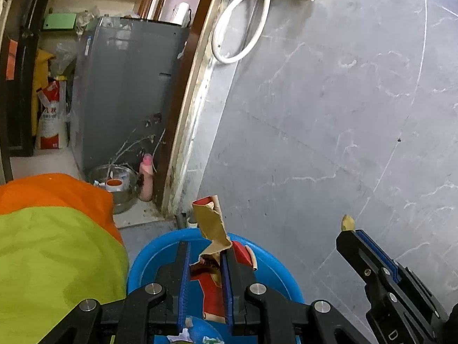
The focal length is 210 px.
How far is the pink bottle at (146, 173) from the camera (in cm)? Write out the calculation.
Physical span ~ 23.8 cm
Edge pixels: (146, 201), (147, 153)
Span in pixels = sqrt((147 - 146)**2 + (201 - 153)**2) = 48 px
Depth = focal length * physical span / span in pixels = 210 * 23.8 / 48 = 104.1 cm
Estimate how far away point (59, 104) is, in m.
1.127
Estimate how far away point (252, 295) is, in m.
0.071
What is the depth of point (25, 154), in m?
1.061
